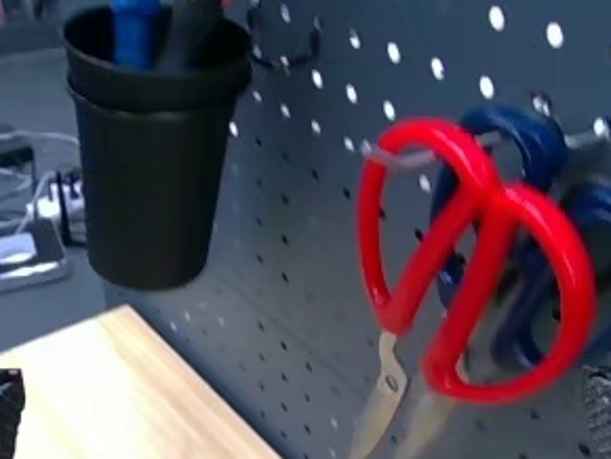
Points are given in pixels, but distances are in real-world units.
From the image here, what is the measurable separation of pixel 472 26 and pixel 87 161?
0.536ft

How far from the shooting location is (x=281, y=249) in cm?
43.7

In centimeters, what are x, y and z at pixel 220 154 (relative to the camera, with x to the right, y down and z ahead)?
(-3.6, -3.1, 35.4)

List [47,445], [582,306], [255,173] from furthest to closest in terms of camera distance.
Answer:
[47,445], [255,173], [582,306]

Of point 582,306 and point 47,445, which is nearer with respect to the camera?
point 582,306

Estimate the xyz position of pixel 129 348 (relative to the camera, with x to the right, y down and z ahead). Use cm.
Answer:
(-13.1, 8.9, 61.0)

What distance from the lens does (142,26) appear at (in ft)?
1.15

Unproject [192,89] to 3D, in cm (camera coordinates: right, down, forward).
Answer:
(-4.3, -5.2, 31.9)

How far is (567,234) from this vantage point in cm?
21.3

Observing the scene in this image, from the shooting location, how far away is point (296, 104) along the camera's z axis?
381mm

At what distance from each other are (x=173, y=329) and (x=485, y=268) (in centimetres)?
41.4

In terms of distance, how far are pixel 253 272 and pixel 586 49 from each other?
257 mm

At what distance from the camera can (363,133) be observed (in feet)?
1.14

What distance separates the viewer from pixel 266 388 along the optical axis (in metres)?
0.51

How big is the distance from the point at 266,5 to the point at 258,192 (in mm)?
100

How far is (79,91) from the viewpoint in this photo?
331 mm

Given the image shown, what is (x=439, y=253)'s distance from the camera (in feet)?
0.81

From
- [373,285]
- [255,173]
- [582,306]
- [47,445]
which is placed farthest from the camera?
[47,445]

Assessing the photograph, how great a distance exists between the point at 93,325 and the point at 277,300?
229mm

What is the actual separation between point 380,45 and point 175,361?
0.34 meters

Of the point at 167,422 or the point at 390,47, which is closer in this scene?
the point at 390,47

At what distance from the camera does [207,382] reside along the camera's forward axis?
0.59 m
